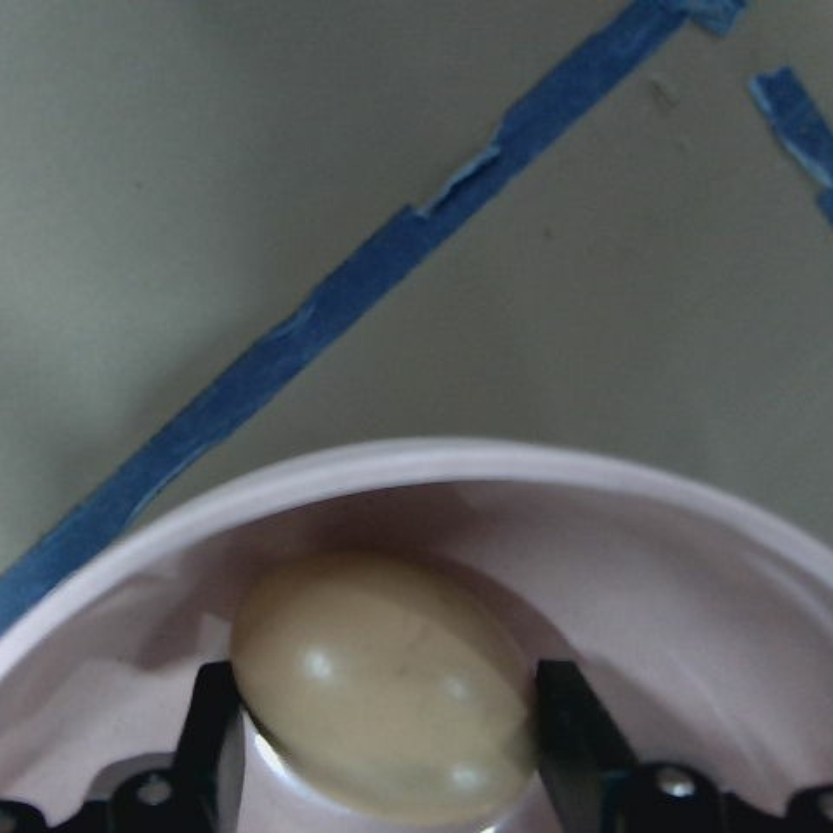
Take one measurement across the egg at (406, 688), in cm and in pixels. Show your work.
Real span ≈ 5.0 cm
Edge pixels: (240, 688), (531, 688)
Span in the image = 531 − 240 = 291 px
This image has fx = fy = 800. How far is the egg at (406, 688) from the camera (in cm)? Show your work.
Depth = focal length × real span / span in the image = 800 × 5.0 / 291 = 13.7 cm
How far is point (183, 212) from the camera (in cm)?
14.8
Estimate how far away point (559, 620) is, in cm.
15.7
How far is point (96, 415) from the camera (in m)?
0.155
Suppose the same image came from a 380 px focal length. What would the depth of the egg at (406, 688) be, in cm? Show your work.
Depth = focal length × real span / span in the image = 380 × 5.0 / 291 = 6.5 cm
